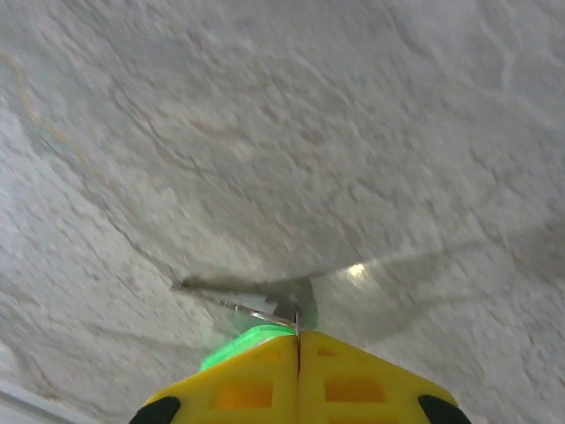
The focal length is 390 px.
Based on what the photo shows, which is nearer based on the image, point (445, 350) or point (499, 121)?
point (499, 121)

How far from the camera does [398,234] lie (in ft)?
0.311

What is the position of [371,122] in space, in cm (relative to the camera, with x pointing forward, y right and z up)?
(8.2, 1.9, 1.9)

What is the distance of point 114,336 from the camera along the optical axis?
0.130 metres

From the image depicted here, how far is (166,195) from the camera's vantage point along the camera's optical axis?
0.098m

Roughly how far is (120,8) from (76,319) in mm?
97

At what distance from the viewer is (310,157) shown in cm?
8.8

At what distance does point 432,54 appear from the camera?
7.3 centimetres

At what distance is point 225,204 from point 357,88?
0.042 meters

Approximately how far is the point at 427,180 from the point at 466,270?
28 millimetres

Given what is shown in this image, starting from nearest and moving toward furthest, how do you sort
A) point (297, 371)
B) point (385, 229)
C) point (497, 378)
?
point (297, 371) → point (385, 229) → point (497, 378)

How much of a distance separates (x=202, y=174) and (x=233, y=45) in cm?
3.1

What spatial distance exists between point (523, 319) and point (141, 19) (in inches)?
4.68

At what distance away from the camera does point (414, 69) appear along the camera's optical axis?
7.5 cm

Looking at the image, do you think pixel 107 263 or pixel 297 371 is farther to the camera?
pixel 107 263

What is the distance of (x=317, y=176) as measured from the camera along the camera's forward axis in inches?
3.55

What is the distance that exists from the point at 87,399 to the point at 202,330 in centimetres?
6.8

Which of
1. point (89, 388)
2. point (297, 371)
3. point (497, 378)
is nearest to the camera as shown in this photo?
point (297, 371)

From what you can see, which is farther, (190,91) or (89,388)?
(89,388)

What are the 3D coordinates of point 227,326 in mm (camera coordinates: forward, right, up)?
(120, -17, -35)

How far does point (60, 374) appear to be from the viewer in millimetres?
145

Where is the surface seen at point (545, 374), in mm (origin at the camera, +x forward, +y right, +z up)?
(112, 78, -48)

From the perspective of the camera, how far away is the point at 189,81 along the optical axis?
0.272 feet
